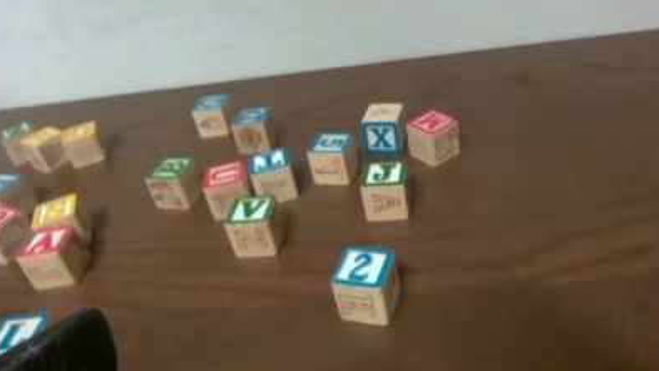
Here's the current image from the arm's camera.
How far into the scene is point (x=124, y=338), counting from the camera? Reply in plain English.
Seen from the camera, point (x=124, y=338) lies at a depth of 13.4 inches.
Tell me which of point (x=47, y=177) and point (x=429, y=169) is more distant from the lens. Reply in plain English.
Depth comparison of point (x=47, y=177) and point (x=429, y=169): the farther is point (x=47, y=177).
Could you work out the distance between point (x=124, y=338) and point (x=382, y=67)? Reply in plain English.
The real-world distance between point (x=124, y=338) and point (x=382, y=67) is approximately 15.0 inches.
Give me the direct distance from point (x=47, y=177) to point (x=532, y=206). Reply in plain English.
In the real scene, point (x=47, y=177) and point (x=532, y=206) are separated by 17.2 inches, point to point.
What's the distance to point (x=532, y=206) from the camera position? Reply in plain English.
Point (x=532, y=206) has a depth from the camera of 14.2 inches.
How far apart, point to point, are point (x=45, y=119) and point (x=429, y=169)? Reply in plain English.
Point (x=45, y=119) and point (x=429, y=169) sit about 18.5 inches from each other.
